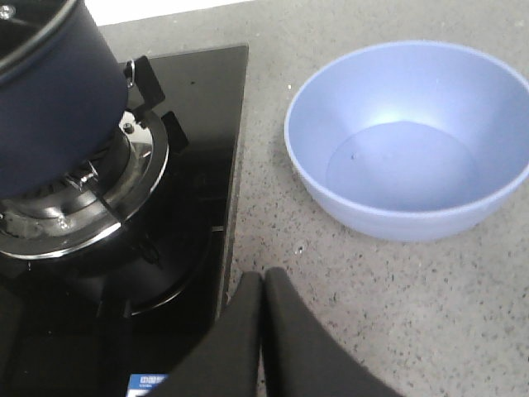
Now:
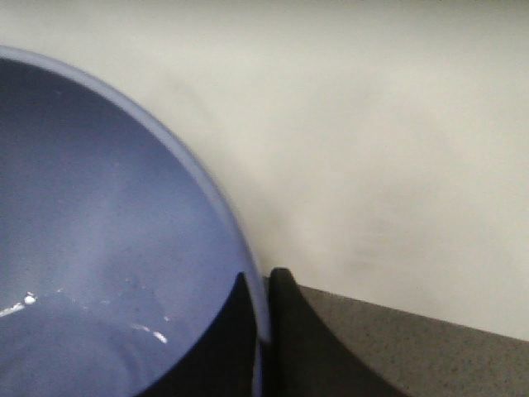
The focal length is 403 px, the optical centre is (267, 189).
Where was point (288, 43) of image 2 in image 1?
out of view
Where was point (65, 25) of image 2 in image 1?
out of view
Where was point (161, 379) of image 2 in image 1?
on the gripper
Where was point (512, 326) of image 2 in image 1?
out of view
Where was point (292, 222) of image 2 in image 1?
out of view
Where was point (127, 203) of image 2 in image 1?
out of view
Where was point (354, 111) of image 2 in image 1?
out of view
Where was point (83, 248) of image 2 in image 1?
out of view
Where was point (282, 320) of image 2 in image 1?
on the gripper
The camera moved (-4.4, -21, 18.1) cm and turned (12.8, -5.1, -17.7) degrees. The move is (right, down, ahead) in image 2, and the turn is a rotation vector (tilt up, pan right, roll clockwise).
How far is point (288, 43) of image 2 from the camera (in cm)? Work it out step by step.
In image 1: out of view, so can't triangulate
Depth ≈ 28.2 cm
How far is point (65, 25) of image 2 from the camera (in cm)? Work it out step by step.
In image 1: out of view, so can't triangulate
Depth ≈ 31.3 cm
